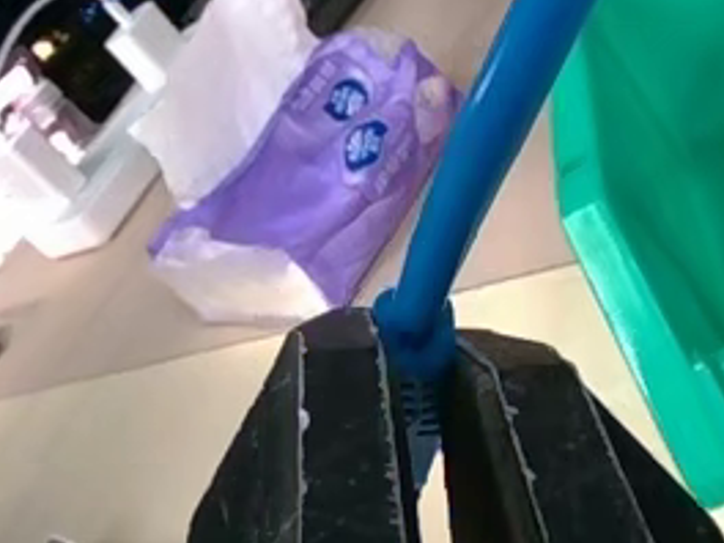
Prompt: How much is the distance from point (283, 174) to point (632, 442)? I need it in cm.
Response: I'd say 34.9 cm.

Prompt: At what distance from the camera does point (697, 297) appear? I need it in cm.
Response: Somewhere near 24.8 cm.

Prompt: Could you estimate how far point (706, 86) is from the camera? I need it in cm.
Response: The depth is 32.4 cm.

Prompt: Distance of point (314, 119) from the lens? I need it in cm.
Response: It's about 44.3 cm away.

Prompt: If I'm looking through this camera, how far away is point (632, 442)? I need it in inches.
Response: It's about 3.2 in away.

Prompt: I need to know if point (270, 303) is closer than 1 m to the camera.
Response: yes

